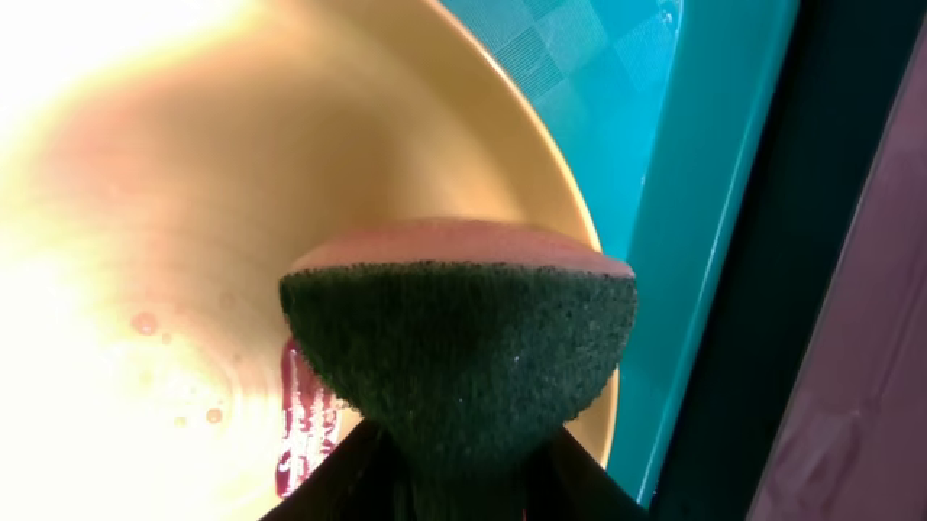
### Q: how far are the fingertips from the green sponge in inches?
roughly 1.5 in

